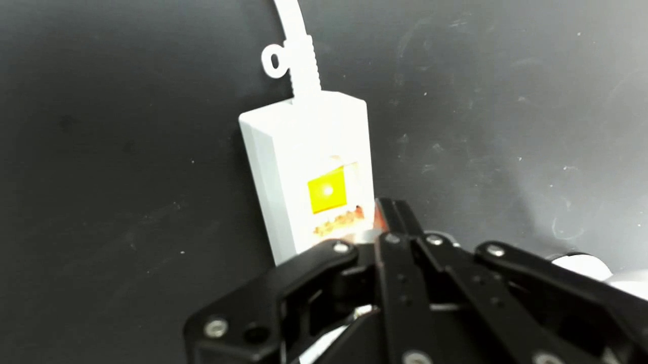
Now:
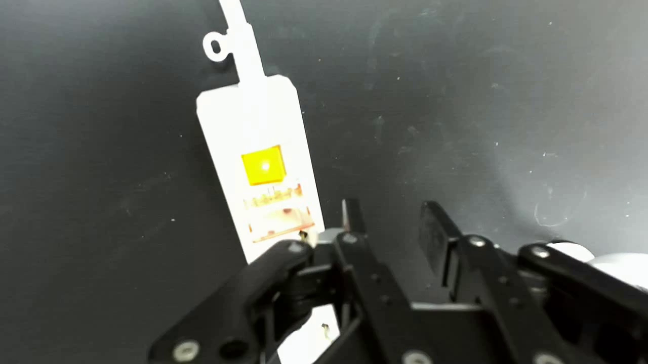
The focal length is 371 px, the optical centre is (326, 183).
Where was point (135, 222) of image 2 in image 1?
[141, 257]
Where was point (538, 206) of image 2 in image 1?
[556, 219]
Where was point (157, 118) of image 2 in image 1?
[167, 142]
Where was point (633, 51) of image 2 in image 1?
out of view
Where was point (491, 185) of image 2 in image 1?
[513, 201]
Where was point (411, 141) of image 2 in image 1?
[436, 159]
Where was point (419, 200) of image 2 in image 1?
[442, 220]
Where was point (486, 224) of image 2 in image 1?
[505, 240]
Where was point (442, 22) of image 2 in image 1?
[472, 34]
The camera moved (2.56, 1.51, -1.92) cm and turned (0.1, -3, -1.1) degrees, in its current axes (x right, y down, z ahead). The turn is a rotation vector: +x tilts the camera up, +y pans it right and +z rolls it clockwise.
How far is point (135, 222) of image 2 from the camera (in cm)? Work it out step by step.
In image 1: (141, 257)
Lens distortion: small
Without the rotation = (141, 257) rotated by (-0.1, 3, 1.1) degrees = (163, 253)
Disparity in y = 253 − 222 = 31 px
Pixels from centre = 253 − 183 = 70 px
Depth = (focal length × move down − pixels from centre × move ahead) ÷ disparity = (371 × 1.51 − 70 × (-1.92)) ÷ 31 = (560.21 − (-134.4)) ÷ 31 = 694.61 ÷ 31 = 22.4 cm
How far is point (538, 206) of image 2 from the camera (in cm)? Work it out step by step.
In image 1: (556, 219)
Lens distortion: small
Without the rotation = (556, 219) rotated by (-0.1, 3, 1.1) degrees = (583, 226)
Disparity in x = 583 − 538 = 45 px
Pixels from centre = 583 − 326 = 257 px
Depth = (focal length × move right − pixels from centre × move ahead) ÷ disparity = (371 × 2.56 − 257 × (-1.92)) ÷ 45 = (949.76 − (-493.44)) ÷ 45 = 1443.2 ÷ 45 = 32.1 cm
